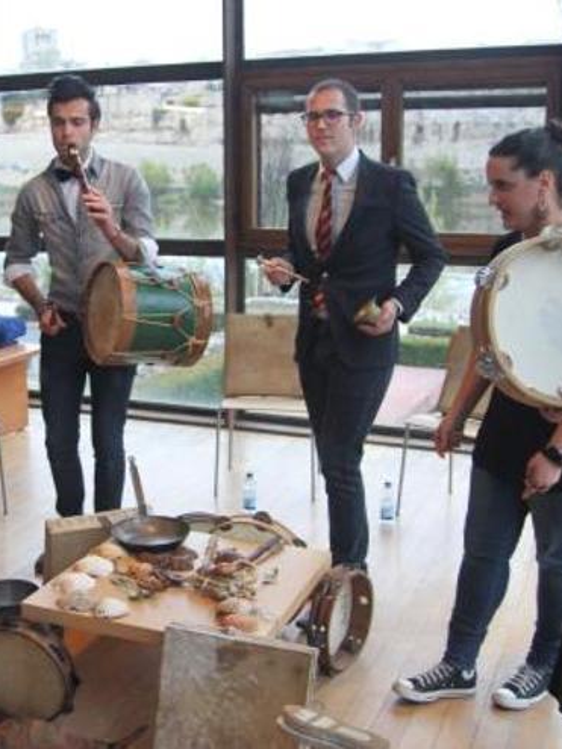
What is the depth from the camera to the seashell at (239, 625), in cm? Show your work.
Opposite edges: (217, 621), (260, 626)
Real size across the line of sight ≈ 10.5 cm
Apparent size = √((260 − 217)² + (626 − 621)²) = 43 px
Focal length ≈ 1070 px
Depth = focal length × real size / apparent size = 1070 × 10.5 / 43 = 261.3 cm
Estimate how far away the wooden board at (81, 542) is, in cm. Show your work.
Opposite edges: (41, 573), (132, 509)
Real size across the line of sight ≈ 33.8 cm
Apparent size = √((132 − 41)² + (573 − 509)²) = 111 px
Depth = focal length × real size / apparent size = 1070 × 33.8 / 111 = 325.8 cm
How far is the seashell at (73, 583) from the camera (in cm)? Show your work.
Opposite edges: (56, 583), (95, 583)
Real size across the line of sight ≈ 10.3 cm
Apparent size = 95 − 56 = 39 px
Depth = focal length × real size / apparent size = 1070 × 10.3 / 39 = 282.6 cm
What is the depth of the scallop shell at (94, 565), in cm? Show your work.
Opposite edges: (78, 559), (112, 574)
Real size across the line of sight ≈ 9.9 cm
Apparent size = √((112 − 78)² + (574 − 559)²) = 37 px
Depth = focal length × real size / apparent size = 1070 × 9.9 / 37 = 286.3 cm
